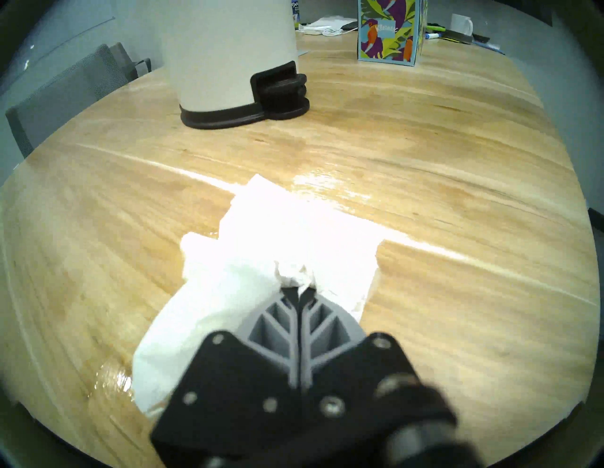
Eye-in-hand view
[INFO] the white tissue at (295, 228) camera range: 0.147 metres
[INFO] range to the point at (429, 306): 0.110 metres
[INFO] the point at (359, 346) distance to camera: 0.069 metres
